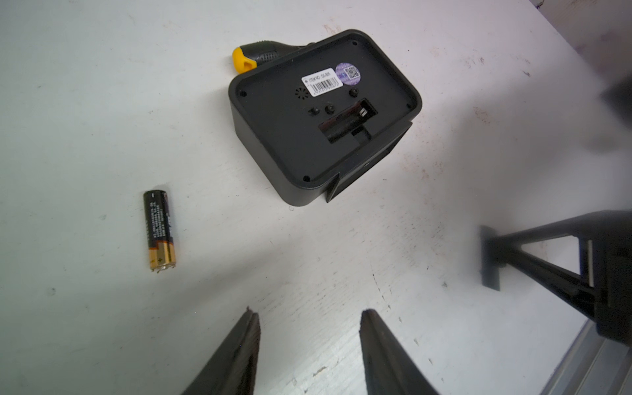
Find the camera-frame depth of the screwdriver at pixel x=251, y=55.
19.1 centimetres.
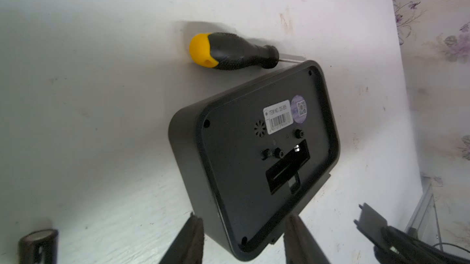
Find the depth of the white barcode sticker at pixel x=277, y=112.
17.3 centimetres.
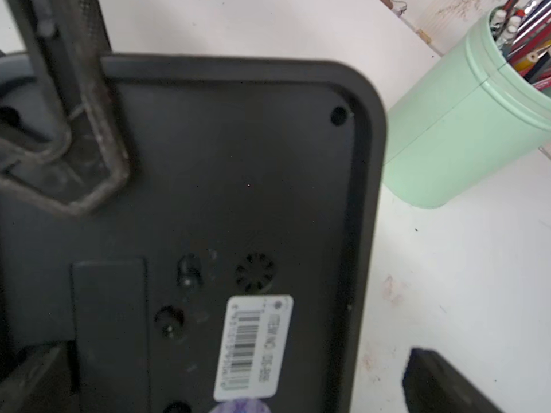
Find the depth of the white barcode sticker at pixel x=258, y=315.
10.0 centimetres.
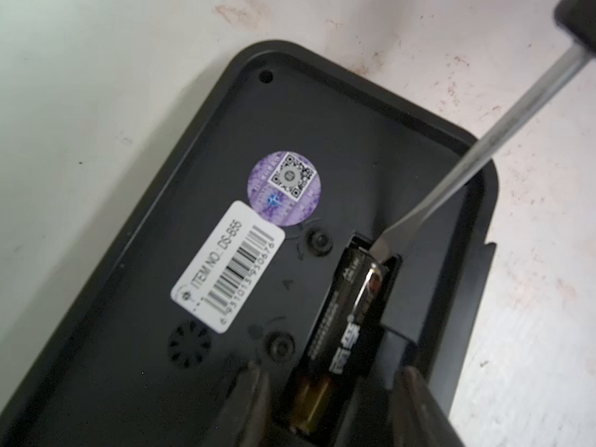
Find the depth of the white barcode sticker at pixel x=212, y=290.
10.5 centimetres.
